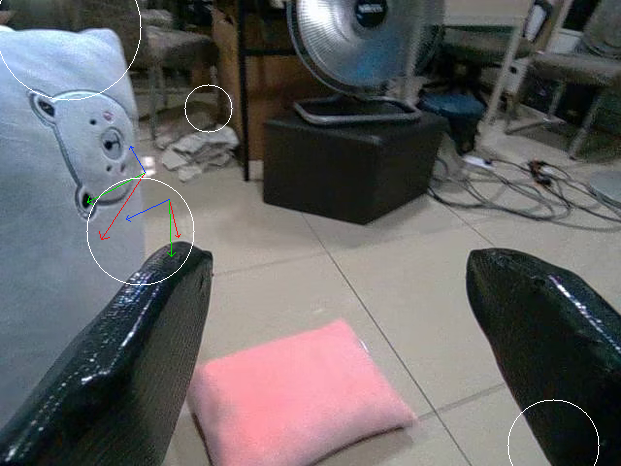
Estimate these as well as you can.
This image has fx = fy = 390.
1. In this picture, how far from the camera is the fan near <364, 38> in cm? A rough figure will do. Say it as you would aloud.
One hundred eleven centimetres
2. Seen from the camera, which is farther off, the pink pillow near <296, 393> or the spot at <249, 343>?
The spot at <249, 343>
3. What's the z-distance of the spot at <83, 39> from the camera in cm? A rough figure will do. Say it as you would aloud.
Twenty-nine centimetres
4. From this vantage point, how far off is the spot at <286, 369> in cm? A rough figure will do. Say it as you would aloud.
Seventy centimetres
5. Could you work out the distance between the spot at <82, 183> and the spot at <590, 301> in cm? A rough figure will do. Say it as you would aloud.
Twenty-eight centimetres
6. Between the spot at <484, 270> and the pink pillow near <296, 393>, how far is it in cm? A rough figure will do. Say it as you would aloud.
Sixty-three centimetres
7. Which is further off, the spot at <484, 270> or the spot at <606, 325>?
The spot at <484, 270>
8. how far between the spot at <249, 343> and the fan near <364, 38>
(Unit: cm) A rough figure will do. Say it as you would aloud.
Eighty-six centimetres
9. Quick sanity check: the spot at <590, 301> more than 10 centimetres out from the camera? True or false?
False
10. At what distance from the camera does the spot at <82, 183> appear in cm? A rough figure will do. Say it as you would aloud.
Twenty-six centimetres
